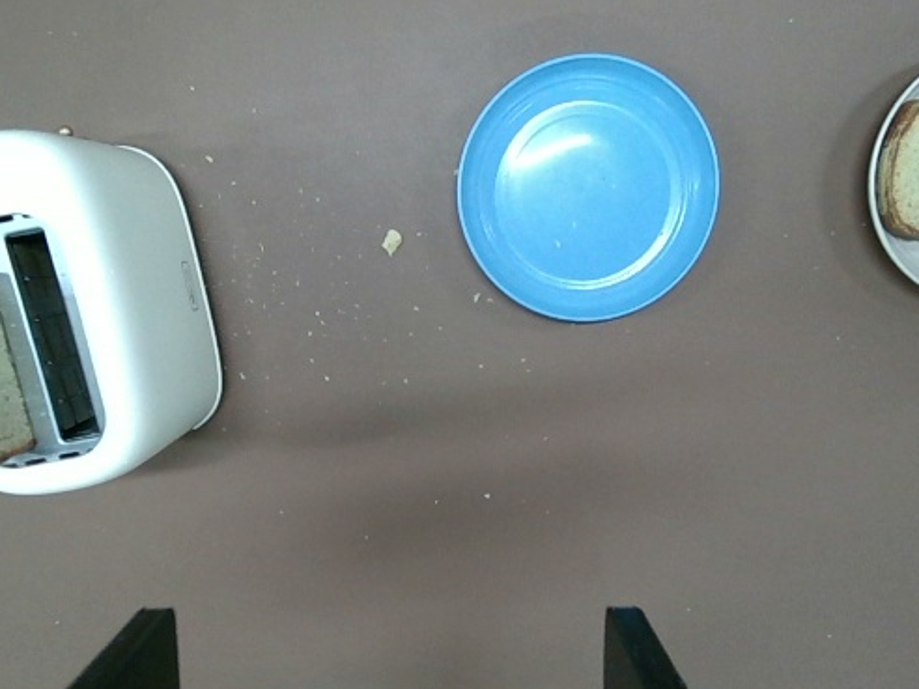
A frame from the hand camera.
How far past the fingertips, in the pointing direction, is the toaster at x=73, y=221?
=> About 269 mm, forward only.
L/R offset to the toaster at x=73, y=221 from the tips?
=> 205 mm left, more or less.
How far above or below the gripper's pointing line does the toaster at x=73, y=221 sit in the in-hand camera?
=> Moving 115 mm up aligns it.
